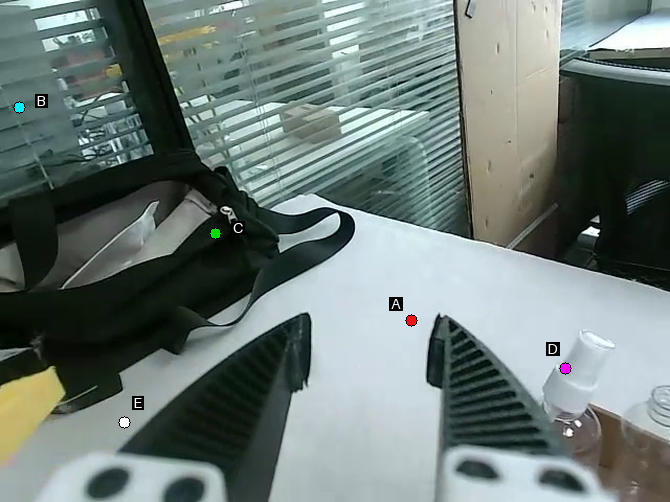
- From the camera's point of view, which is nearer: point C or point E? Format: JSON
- {"value": "point E"}
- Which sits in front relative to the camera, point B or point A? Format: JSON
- {"value": "point A"}
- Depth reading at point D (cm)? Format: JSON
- {"value_cm": 25.8}
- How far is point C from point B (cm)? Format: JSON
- {"value_cm": 32.2}
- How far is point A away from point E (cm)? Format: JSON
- {"value_cm": 31.3}
